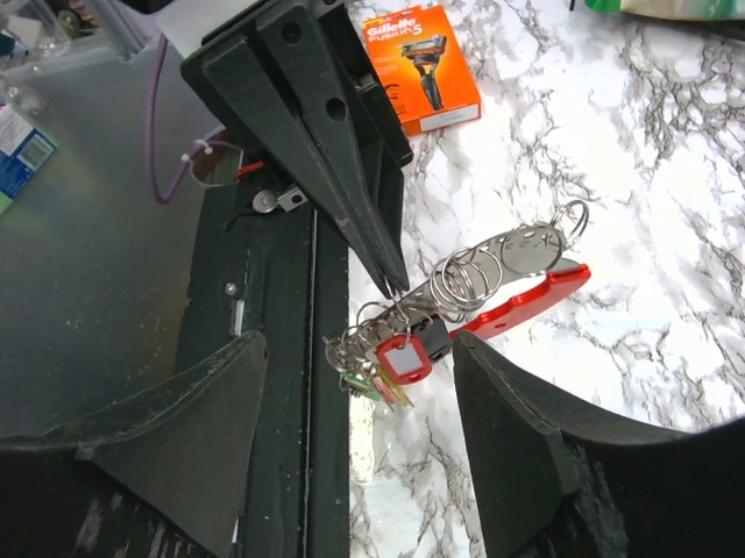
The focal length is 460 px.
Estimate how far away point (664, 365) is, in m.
0.33
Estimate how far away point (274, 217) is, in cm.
46.8
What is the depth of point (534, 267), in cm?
17.8
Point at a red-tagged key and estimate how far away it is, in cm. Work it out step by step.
Location: (408, 365)
Endpoints: (384, 369), (424, 349)
Size in the image = √((424 - 384)² + (369 - 349)²) = 45 px
True size ≈ 2.4 cm
Distance from the camera = focal length · true size / size in the image = 460 · 2.4 / 45 = 24.5 cm
